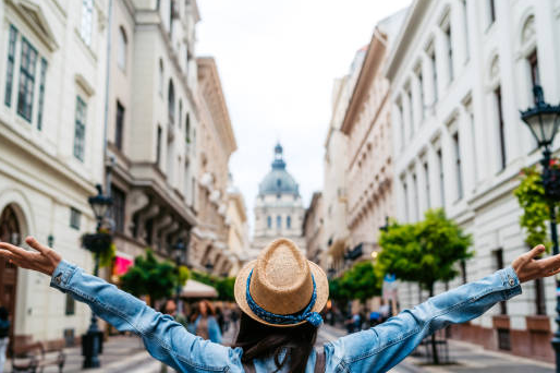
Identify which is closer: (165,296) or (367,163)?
(165,296)

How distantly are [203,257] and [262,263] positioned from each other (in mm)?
54341

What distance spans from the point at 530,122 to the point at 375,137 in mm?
33840

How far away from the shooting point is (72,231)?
76.5ft

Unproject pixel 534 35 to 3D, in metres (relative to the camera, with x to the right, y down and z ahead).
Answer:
(7.03, -4.17, 17.29)

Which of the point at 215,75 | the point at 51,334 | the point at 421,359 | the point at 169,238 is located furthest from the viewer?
the point at 215,75

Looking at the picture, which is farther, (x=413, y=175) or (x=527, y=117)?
(x=413, y=175)

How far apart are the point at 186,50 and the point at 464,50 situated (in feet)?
86.6

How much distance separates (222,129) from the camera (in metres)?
68.9

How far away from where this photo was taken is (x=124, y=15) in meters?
31.1

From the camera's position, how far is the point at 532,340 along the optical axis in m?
17.4

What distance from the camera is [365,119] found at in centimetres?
4857

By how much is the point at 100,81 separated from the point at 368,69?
22473 mm

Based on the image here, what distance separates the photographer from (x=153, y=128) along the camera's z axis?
32.5 m

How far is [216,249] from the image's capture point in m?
63.2

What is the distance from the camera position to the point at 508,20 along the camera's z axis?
62.3 ft

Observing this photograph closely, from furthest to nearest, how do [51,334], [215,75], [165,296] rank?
[215,75] > [165,296] > [51,334]

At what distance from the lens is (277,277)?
2.24 m

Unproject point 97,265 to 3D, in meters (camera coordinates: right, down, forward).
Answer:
(-4.75, 2.06, 16.32)

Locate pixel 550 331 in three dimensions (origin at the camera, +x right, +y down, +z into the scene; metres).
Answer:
(7.05, 3.76, 16.21)

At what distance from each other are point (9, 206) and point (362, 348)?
18212 mm

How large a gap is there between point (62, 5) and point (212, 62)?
31990 mm
